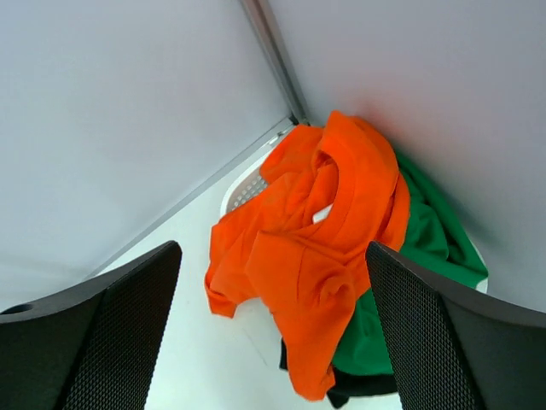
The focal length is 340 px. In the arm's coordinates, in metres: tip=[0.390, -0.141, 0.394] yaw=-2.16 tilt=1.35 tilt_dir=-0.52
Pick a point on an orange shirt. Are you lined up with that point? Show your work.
Orange shirt: at (333, 213)
Where the gripper would land if lowered vertically: (343, 308)
Offset right in the picture ≈ -0.001 m
Offset up in the picture ≈ 0.095 m
Picture right, in the arm's axes = (cos(yaw), sin(yaw)) = (cos(-2.16), sin(-2.16)) = (-0.556, -0.831)
Picture up, in the arm's axes = (-sin(yaw), cos(yaw)) = (0.831, -0.556)
Move = offset right · picture right + offset up · picture up = -0.001 · (-0.556, -0.831) + 0.095 · (0.831, -0.556) = (0.080, -0.052) m
Target = tip + move = (0.390, -0.141) + (0.080, -0.052) = (0.470, -0.193) m
Length of the move = √(0.080² + (-0.052)²) = 0.095 m
Lined up (within 0.02 m)? 0.095 ≥ 0.02, so no
